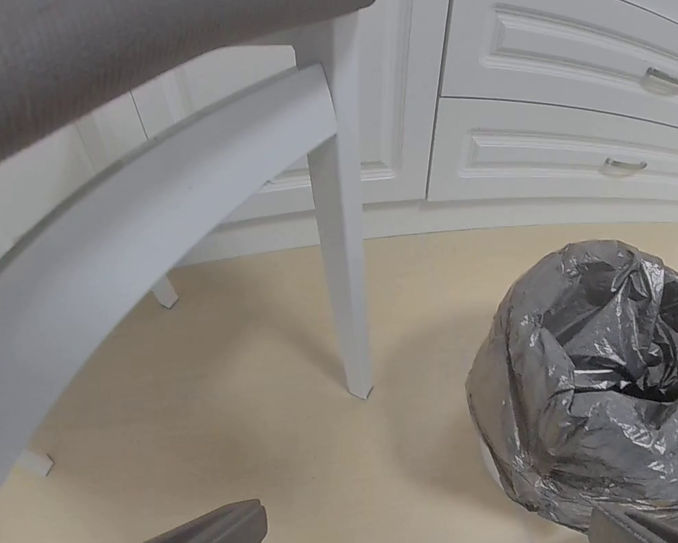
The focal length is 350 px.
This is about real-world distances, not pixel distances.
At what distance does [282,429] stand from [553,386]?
1.152 feet

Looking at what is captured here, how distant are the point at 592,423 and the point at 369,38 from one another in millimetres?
473

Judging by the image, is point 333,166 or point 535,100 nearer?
point 333,166

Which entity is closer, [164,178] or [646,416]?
[164,178]

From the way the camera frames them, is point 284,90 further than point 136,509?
No

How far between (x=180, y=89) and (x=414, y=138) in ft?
1.07

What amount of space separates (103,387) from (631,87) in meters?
0.97

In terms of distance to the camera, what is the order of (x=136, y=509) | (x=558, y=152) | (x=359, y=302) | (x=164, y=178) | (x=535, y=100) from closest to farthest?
(x=164, y=178) < (x=359, y=302) < (x=136, y=509) < (x=535, y=100) < (x=558, y=152)

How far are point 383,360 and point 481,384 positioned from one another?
0.777ft

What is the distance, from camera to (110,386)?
1.657 ft

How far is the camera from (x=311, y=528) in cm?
33.9

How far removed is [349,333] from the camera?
0.35m

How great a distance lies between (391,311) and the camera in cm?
54.7

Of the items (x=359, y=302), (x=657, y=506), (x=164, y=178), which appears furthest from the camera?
(x=359, y=302)

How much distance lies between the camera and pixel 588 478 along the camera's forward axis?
15.7 cm

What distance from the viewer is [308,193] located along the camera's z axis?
22.71 inches

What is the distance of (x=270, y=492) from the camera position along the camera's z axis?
1.230ft

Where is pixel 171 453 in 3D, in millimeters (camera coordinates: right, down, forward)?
(-232, 226, 423)

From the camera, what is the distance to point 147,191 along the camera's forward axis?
104mm

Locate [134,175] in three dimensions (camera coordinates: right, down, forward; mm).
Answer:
(-58, -28, 97)

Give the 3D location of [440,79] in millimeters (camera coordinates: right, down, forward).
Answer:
(127, -269, 455)

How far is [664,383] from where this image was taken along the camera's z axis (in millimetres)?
223

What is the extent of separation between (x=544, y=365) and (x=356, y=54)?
21.4 centimetres
